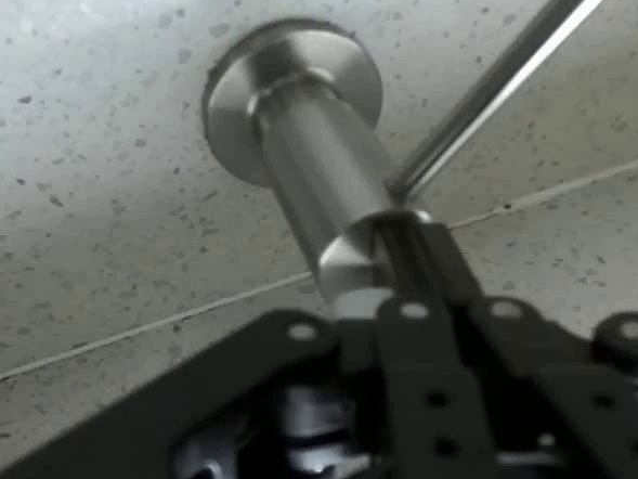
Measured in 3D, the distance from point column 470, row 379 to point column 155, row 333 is 172 mm.
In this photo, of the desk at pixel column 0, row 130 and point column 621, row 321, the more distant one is the desk at pixel column 0, row 130.
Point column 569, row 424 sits 97 mm from the camera.
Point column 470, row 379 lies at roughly 105 mm from the camera.
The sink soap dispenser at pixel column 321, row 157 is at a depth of 185 mm.
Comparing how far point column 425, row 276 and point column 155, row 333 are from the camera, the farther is point column 155, row 333.
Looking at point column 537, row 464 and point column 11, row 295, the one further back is point column 11, row 295.
